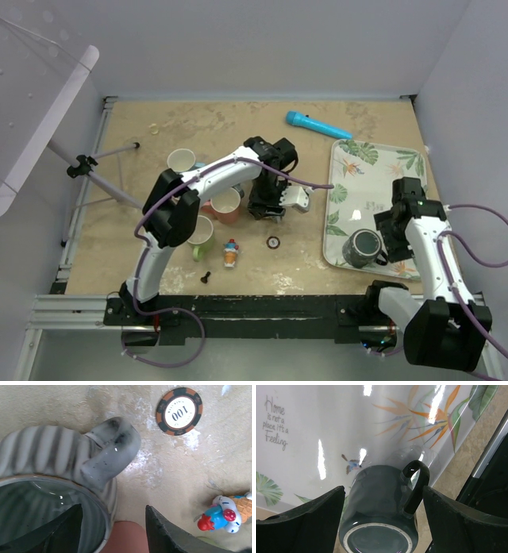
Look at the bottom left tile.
(1) Okay so which is closer to the fingers, the ribbed light grey mug near column 42, row 457 or the ice-cream toy near column 233, row 512?
Solution: Should be the ribbed light grey mug.
(2) What is the depth gap between the gripper fingertips and the poker chip near column 179, row 411, along the approach direction only?
Solution: About 6.7 cm.
(3) Please say whether the poker chip near column 179, row 411 lies to the right of the robot's hand. Write 1 for yes and 0 for no.
Solution: 1
